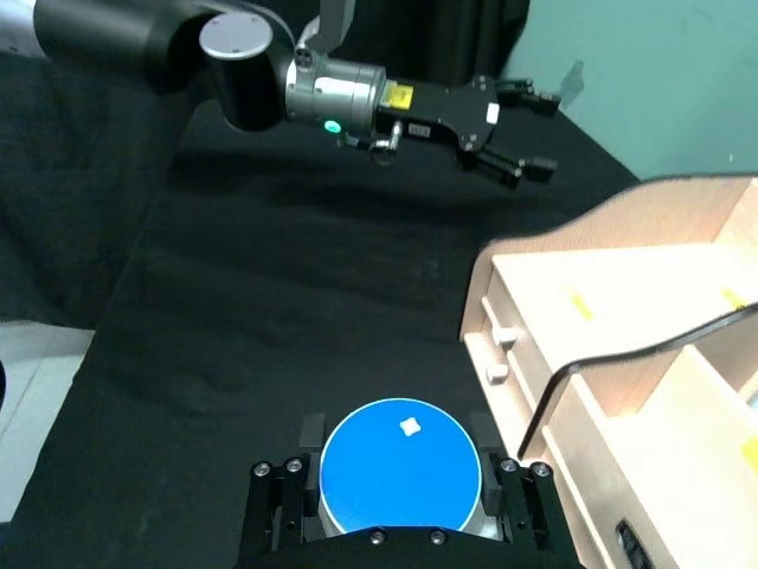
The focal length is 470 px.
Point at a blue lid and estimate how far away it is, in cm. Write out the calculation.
Location: (398, 461)
Edge pixels: (321, 466), (478, 463)
Span in the image = √((478 − 321)² + (466 − 463)²) = 157 px
Physical span ≈ 4.9 cm
Depth = focal length × physical span / span in the image = 470 × 4.9 / 157 = 14.7 cm
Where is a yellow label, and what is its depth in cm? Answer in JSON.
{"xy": [400, 94], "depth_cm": 38.2}
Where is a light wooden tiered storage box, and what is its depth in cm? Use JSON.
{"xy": [648, 439], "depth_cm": 25.7}
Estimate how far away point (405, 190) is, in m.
0.554
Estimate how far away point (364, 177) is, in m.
0.577
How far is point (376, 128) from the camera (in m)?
0.391
